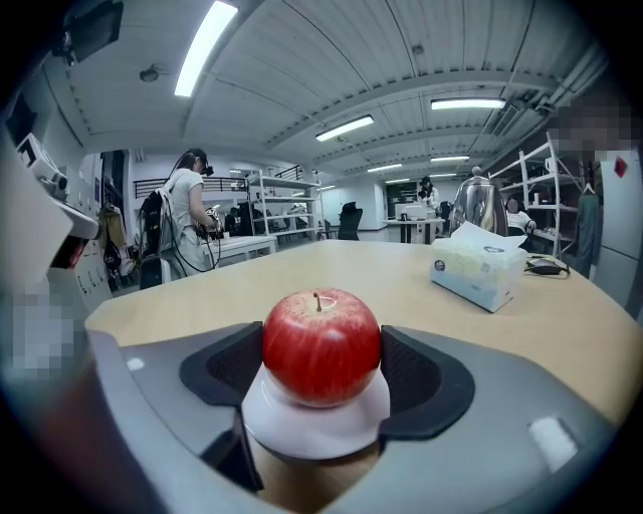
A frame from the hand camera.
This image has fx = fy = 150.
> How much depth separates the spot at (348, 214) from the spot at (440, 182)? Round it. Say it as you would aloud.
one hundred eighty-seven centimetres
> What is the depth value of the spot at (407, 184)? Round it. Say it as you would aloud.
four hundred fifty-nine centimetres
> Which is at less depth: the spot at (349, 131) or the spot at (276, 156)?
the spot at (349, 131)
> How far is the spot at (394, 160) from me, looking through this camera? Round it. Say it as you would aloud.
four hundred fifty-seven centimetres
> What's the length of the vector from the spot at (407, 184) to the spot at (210, 150)? Round it. Say it as you would aloud.
five hundred seventy-five centimetres
> Give me the range from the camera to the spot at (210, 150). Round it. Say it as you would aloud.
two hundred forty-two centimetres
> How far is the spot at (276, 156) from the spot at (348, 214)? Round it. Say it as you would aloud.
two hundred seventy-four centimetres
